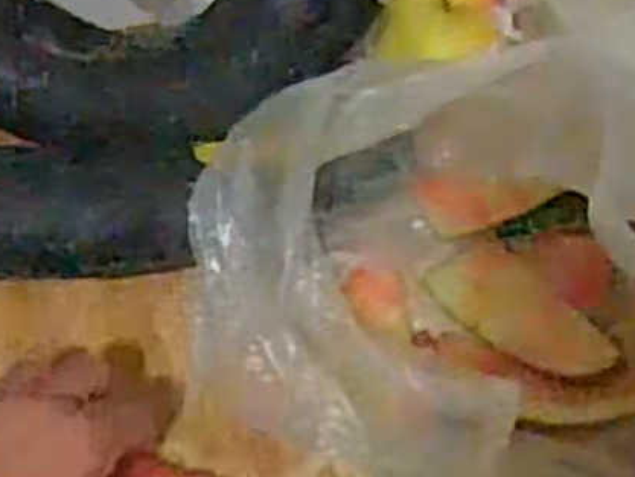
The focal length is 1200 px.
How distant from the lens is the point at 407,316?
1.873 ft

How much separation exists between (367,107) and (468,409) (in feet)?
0.45

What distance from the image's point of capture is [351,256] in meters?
0.57

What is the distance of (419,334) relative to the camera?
56.8cm

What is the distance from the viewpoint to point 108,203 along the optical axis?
57.5cm

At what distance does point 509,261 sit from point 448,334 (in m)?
0.05

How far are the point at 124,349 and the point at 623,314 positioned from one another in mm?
233

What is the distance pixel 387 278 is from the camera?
577 mm

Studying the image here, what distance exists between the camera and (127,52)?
0.57m

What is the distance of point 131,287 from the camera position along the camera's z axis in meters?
0.57

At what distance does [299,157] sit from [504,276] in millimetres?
140

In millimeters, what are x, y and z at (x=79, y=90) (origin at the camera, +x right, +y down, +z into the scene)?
(-114, -71, 574)

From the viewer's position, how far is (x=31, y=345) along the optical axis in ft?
1.83

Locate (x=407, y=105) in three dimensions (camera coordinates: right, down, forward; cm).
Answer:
(4.1, -6.0, 53.7)

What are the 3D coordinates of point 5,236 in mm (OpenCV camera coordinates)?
(-146, -1, 564)

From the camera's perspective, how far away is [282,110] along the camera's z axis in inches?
19.43

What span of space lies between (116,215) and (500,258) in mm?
187

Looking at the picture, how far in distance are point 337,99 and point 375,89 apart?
0.072 ft
